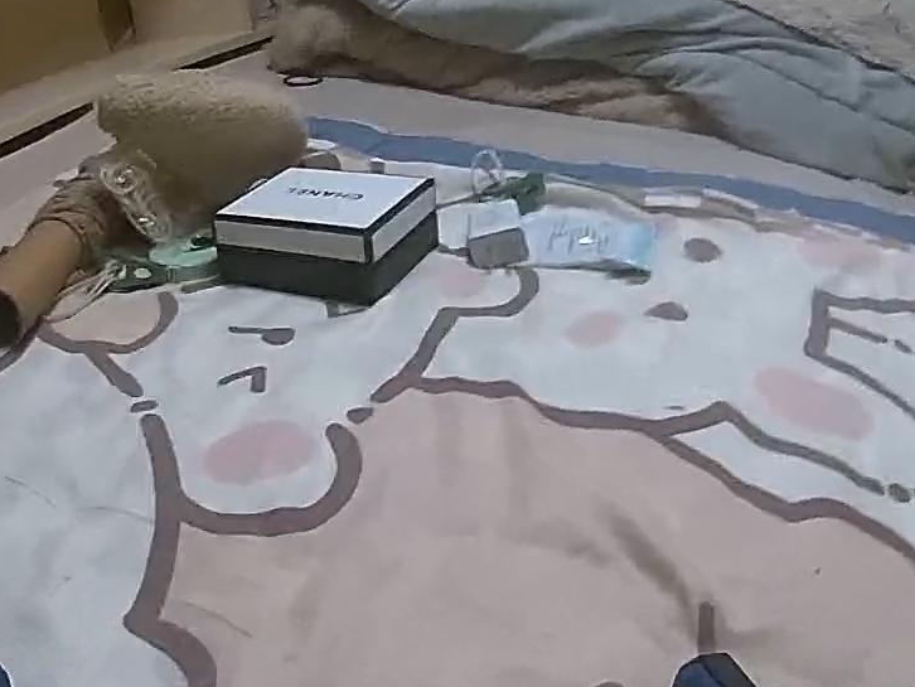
range to the white-lidded box at (313, 231) = 0.443 metres
Distance (the white-lidded box at (313, 231), the cardboard tube at (39, 265)) = 0.167 metres
camera depth of the cardboard tube at (39, 265) = 0.439 metres
the white-lidded box at (313, 231) size along longest axis = 0.142 metres
